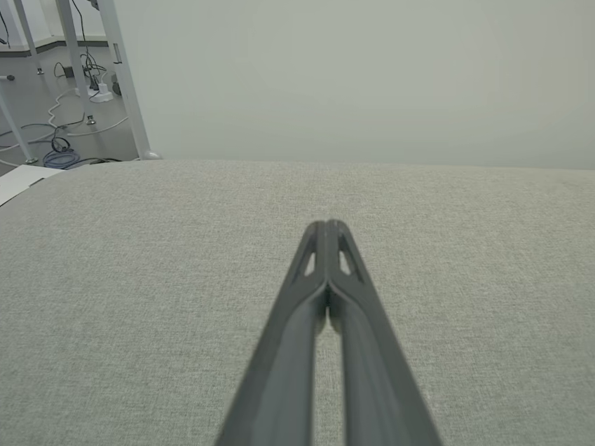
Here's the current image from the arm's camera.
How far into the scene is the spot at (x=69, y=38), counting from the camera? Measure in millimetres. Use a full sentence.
The camera is separated from the spot at (x=69, y=38) by 1275 mm.
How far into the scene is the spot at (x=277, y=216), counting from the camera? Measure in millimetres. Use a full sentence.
The camera is separated from the spot at (x=277, y=216) by 346 mm.
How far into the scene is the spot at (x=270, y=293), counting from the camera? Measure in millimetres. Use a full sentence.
The camera is separated from the spot at (x=270, y=293) by 269 mm.
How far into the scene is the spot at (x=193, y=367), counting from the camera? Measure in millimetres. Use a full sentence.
The camera is separated from the spot at (x=193, y=367) by 226 mm.
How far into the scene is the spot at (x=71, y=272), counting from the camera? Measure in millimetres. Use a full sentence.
The camera is separated from the spot at (x=71, y=272) by 295 mm.
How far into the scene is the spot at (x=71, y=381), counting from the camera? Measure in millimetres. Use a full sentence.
The camera is separated from the spot at (x=71, y=381) by 220 mm.
